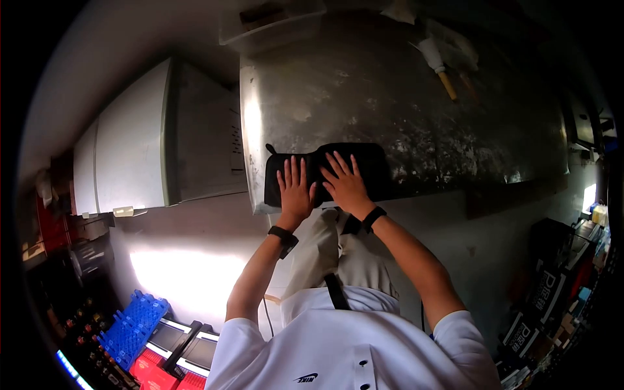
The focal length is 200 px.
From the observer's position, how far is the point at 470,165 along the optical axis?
50.9cm

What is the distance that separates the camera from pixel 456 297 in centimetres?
24.9

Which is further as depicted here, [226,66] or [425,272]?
[226,66]

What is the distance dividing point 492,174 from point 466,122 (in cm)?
21.6

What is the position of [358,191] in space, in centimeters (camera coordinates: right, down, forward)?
(9.4, -2.1, 49.1)

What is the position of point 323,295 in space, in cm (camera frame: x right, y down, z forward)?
(0.8, 24.9, 47.7)

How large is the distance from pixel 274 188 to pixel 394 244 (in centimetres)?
34.5

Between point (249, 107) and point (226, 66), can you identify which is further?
point (226, 66)

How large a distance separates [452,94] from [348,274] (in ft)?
2.19

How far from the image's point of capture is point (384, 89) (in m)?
0.50

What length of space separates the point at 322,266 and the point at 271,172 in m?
0.32

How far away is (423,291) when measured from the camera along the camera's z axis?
298 mm

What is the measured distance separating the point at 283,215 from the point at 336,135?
0.25m

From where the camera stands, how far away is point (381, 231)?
418 millimetres

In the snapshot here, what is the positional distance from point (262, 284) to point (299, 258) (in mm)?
265

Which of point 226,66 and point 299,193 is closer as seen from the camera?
point 299,193

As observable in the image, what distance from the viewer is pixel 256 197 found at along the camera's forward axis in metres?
0.56

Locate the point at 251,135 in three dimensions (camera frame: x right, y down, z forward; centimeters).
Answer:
(-20.0, -18.7, 54.0)

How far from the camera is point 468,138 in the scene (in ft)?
1.63

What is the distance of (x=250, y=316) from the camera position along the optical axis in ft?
1.03

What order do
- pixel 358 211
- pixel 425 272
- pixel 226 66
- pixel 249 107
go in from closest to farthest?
pixel 425 272
pixel 358 211
pixel 249 107
pixel 226 66

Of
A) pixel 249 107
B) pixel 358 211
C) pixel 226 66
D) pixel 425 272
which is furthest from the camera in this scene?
pixel 226 66

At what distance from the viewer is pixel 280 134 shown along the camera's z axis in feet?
1.75
